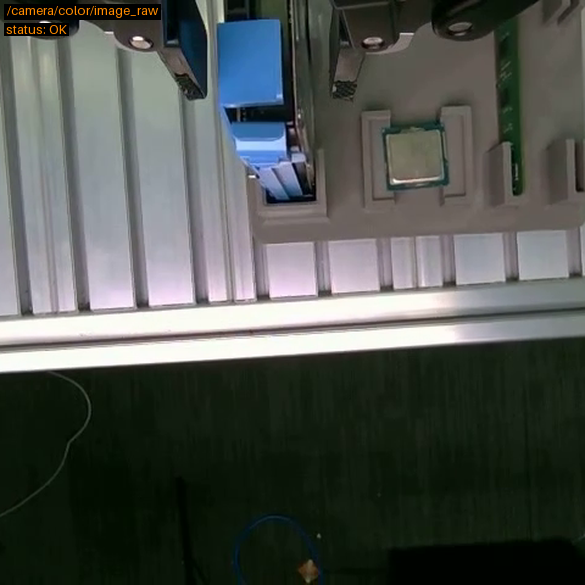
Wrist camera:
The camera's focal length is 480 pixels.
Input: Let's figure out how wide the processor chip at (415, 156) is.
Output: roughly 0.035 meters
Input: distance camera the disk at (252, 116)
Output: About 0.157 meters.
